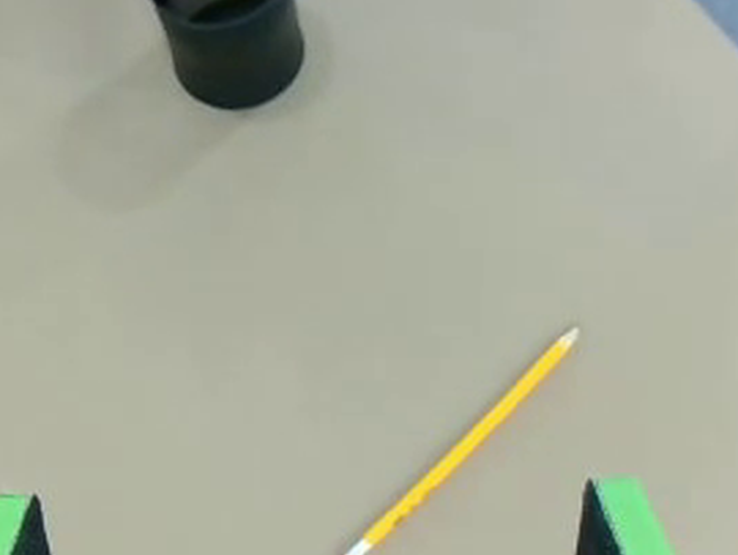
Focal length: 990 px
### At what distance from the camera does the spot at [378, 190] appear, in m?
~0.573 meters

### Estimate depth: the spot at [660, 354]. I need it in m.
~0.543 meters

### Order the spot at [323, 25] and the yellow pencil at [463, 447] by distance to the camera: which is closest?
the yellow pencil at [463, 447]

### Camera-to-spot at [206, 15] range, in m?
~0.589 meters

